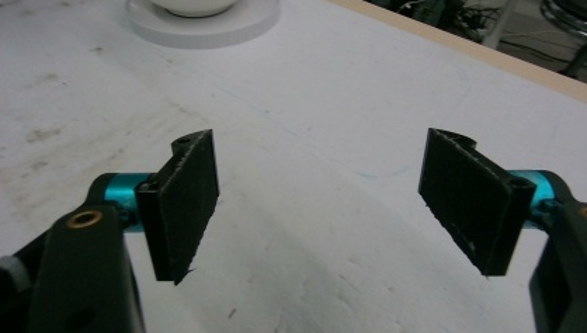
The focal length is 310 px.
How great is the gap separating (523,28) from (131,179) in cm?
223.1

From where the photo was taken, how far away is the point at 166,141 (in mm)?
219

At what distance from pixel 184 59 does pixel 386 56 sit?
0.194 metres

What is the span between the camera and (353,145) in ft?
0.727

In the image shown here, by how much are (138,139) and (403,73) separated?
23.1 centimetres

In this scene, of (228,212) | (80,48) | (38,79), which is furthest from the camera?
(80,48)

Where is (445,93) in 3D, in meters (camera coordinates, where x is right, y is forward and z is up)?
(0.132, 0.263, 0.063)

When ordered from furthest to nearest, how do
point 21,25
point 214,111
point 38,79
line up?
point 21,25, point 38,79, point 214,111

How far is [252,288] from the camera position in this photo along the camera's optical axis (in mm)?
157

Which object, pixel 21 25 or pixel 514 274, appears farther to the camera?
pixel 21 25

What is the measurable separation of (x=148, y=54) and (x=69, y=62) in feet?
0.227

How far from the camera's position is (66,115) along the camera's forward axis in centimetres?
23.4

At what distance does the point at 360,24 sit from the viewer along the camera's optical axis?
0.338 m

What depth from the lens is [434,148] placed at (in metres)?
0.102

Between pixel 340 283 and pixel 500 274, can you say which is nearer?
pixel 500 274

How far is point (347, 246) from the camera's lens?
0.172 m

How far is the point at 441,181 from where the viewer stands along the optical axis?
9.8 cm

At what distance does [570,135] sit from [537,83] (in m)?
0.070

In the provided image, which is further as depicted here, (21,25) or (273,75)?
(21,25)

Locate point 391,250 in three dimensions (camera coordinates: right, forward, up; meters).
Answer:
(0.055, 0.171, -0.047)

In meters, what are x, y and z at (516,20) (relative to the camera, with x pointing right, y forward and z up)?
(1.295, 1.753, 0.850)

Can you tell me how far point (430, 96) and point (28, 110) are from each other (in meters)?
0.324

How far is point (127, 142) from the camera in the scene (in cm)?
21.8
